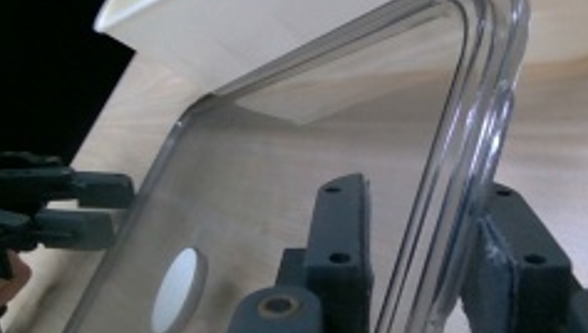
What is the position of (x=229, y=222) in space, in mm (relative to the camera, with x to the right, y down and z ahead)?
(-30, 27, 260)

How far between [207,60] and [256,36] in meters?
0.061

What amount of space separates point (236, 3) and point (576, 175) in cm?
13.0

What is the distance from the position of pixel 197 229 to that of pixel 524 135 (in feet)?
0.591

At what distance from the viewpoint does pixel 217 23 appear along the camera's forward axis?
225 mm

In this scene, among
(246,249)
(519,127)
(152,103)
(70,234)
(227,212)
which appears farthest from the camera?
(152,103)

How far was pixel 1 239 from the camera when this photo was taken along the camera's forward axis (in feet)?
1.069

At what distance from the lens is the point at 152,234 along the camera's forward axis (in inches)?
12.65

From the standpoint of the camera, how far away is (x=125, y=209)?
1.206 ft

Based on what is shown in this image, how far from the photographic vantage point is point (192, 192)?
30.9 centimetres

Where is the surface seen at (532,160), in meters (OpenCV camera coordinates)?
(0.066, -0.002, 0.143)

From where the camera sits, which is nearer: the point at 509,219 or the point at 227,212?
the point at 509,219

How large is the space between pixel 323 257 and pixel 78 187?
31.6cm

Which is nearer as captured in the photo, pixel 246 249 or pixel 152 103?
pixel 246 249

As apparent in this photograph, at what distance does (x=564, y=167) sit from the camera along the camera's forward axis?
133 mm

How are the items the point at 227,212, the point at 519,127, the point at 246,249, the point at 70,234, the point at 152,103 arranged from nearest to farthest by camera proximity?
the point at 519,127
the point at 246,249
the point at 227,212
the point at 70,234
the point at 152,103

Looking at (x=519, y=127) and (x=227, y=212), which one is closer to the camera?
(x=519, y=127)

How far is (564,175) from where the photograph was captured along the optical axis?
13.2 cm

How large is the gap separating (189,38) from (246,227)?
0.292 feet

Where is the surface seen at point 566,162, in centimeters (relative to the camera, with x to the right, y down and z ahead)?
(7.2, -0.1, 13.4)

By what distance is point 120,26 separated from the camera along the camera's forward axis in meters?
0.275

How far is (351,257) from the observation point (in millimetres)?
76

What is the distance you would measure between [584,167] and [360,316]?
0.284 feet
